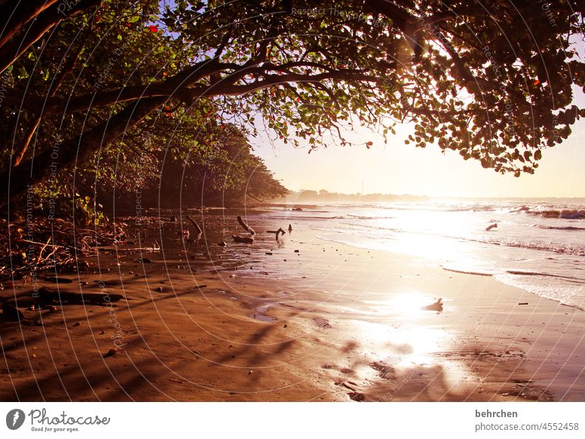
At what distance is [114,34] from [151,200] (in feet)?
144

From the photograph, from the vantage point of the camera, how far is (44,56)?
10.1 metres

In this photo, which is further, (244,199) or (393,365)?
(244,199)

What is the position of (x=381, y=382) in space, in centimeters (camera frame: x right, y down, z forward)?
(100, 185, 449)

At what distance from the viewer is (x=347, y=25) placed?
748 cm

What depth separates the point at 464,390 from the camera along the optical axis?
14.5ft

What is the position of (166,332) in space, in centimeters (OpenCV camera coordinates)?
(-176, 157, 552)

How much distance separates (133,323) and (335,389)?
315cm

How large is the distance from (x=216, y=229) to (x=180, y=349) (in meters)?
22.1

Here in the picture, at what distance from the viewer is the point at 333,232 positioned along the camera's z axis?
27.8m

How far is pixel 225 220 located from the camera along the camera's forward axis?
36030 mm

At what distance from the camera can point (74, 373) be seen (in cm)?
389

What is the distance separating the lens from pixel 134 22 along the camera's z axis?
10804 mm

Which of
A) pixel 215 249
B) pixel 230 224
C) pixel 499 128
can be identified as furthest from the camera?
pixel 230 224

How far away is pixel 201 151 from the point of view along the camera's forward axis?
1469 centimetres

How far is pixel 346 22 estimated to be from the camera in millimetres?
7200

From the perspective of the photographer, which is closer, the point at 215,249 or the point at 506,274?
the point at 506,274

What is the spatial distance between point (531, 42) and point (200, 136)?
1090 cm

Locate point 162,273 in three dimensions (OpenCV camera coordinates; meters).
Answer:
(-3.31, 1.37, 10.12)

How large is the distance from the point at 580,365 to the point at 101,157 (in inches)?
672

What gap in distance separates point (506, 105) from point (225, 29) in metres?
6.52

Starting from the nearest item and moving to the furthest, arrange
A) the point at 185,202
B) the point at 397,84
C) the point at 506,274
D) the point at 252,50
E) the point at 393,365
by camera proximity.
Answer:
the point at 393,365
the point at 397,84
the point at 252,50
the point at 506,274
the point at 185,202

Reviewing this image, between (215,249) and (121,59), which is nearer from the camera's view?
(121,59)
